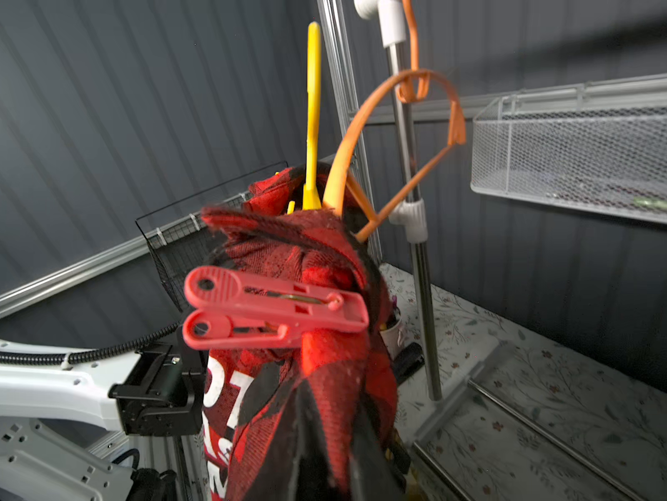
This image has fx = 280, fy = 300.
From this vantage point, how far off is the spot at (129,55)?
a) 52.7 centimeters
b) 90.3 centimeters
a
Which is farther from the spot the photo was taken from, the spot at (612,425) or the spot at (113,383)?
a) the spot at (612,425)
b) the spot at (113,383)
a
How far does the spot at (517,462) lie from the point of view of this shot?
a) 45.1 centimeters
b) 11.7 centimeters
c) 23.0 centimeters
a
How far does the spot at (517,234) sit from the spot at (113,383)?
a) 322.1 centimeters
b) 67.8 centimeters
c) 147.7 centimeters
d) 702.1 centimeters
b
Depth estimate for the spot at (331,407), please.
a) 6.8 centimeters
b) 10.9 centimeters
a
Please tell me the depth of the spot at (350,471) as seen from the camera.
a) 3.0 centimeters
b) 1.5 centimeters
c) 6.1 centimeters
c
